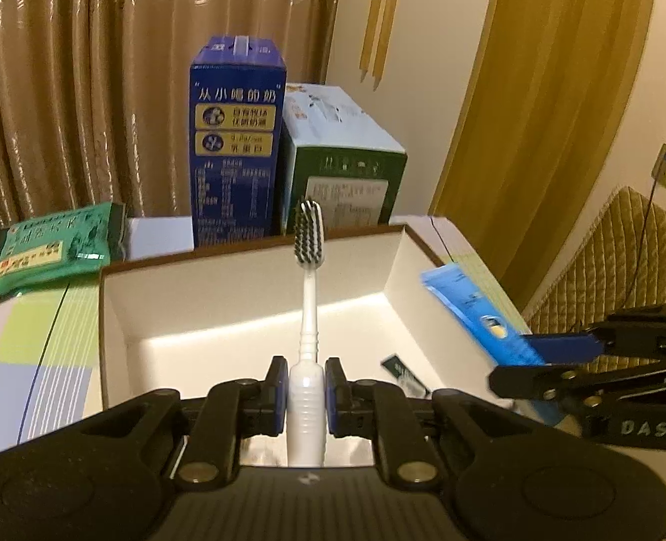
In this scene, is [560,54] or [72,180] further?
[72,180]

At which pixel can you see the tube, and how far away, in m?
(477,311), 0.198 m

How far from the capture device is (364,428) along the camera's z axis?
0.314 feet

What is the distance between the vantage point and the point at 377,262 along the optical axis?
46.0cm

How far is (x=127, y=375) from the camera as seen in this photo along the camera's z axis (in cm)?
32.8

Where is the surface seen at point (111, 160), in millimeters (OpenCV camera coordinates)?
(-798, -406, 1143)

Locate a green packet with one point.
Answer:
(54, 255)

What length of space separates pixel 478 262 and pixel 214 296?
1.460 ft

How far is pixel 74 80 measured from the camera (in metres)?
0.917

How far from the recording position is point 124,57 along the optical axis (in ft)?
3.121

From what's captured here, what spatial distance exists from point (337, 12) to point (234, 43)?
90.0cm

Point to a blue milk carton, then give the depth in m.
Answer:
(237, 140), 0.344 m

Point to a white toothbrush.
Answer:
(309, 301)

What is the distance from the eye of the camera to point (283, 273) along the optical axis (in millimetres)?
405

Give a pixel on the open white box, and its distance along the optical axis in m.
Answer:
(242, 265), 0.373 m

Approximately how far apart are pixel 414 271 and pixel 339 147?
0.171 meters

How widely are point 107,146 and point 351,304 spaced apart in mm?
1132

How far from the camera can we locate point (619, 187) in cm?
69.0

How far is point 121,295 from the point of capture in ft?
1.072

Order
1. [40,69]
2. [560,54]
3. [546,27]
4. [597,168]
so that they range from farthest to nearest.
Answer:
[40,69], [597,168], [560,54], [546,27]

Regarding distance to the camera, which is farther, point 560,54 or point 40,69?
point 40,69

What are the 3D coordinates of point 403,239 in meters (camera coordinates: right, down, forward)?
(0.085, -0.038, 0.446)
